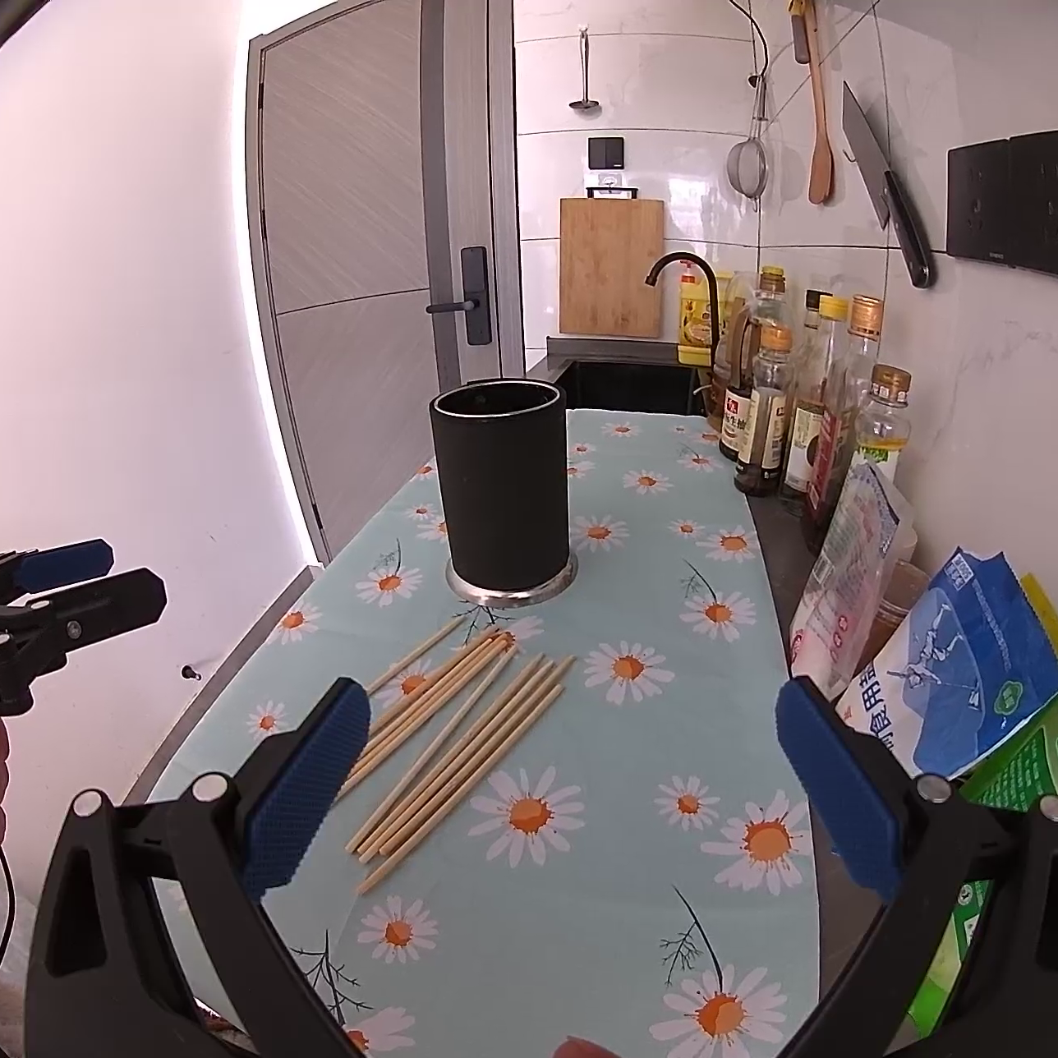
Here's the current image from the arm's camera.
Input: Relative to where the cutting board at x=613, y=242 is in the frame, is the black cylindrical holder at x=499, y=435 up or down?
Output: Down
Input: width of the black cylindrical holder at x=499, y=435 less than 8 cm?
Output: No
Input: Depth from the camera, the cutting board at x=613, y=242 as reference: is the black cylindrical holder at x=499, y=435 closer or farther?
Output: Closer
